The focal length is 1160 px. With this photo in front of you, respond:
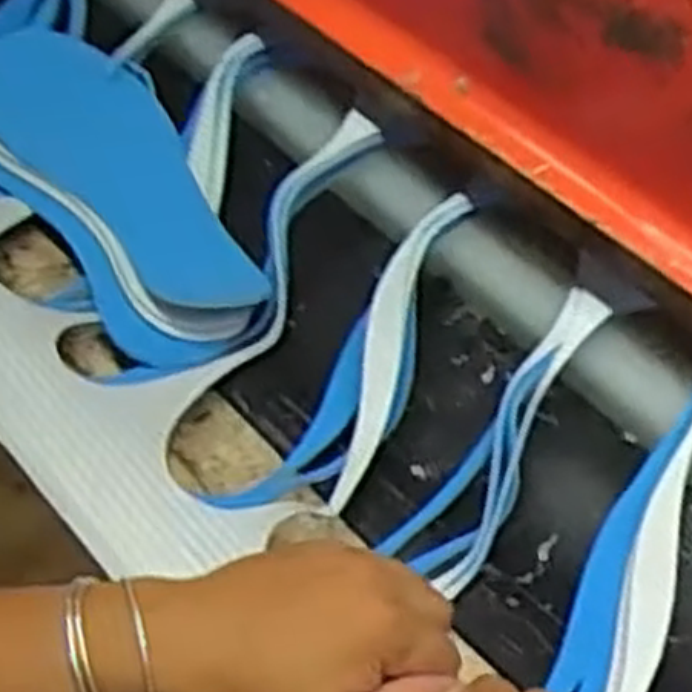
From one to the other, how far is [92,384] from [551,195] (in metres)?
0.242

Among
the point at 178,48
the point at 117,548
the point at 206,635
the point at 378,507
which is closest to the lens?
the point at 206,635

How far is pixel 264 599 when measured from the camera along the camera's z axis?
1.427 feet

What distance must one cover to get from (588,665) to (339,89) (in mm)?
359

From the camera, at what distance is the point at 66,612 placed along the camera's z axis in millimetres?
433

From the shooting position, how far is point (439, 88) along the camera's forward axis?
0.607 meters

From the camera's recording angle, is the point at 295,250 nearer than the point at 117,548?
No

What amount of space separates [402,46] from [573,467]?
0.236 meters

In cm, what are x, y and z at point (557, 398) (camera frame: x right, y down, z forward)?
(11.3, 2.8, 61.5)

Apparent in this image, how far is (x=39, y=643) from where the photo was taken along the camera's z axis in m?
0.428

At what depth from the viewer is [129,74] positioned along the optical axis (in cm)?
72.2

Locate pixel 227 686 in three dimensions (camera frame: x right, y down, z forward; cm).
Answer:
(-4.3, 12.4, 41.7)

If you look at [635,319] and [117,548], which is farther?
[635,319]

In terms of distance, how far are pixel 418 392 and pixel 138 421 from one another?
0.152 metres

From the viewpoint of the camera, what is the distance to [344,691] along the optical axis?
0.417 metres

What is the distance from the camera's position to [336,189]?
2.256 feet

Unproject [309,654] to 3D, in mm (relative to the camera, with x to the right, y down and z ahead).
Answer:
(-14, 113, 419)

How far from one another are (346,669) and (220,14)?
1.503ft

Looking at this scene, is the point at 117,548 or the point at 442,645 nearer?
the point at 442,645

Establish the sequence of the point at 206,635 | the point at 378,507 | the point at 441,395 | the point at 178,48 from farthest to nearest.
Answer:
the point at 178,48 → the point at 441,395 → the point at 378,507 → the point at 206,635

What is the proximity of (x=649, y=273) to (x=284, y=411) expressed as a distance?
19.8 cm

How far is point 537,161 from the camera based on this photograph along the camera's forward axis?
1.874 feet

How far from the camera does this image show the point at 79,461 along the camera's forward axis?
536 millimetres
